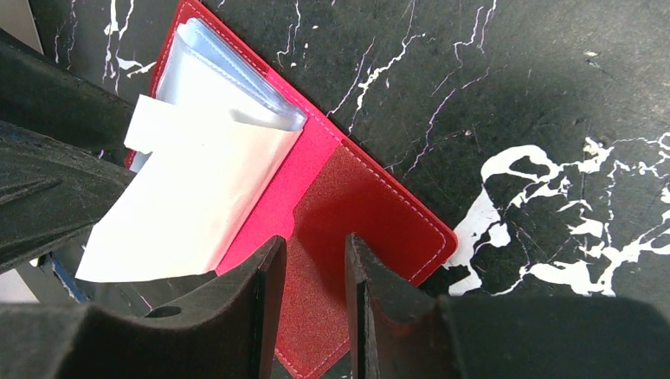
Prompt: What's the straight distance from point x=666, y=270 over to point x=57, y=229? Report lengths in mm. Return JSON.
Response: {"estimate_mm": 194}

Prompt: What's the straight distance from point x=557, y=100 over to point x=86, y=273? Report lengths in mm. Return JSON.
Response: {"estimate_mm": 171}

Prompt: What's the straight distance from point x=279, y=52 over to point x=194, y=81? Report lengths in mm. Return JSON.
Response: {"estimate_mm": 39}

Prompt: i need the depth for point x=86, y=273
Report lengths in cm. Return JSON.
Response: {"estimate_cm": 13.8}

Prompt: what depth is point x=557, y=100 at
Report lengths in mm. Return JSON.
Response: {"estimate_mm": 111}

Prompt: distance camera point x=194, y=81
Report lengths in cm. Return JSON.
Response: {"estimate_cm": 15.9}

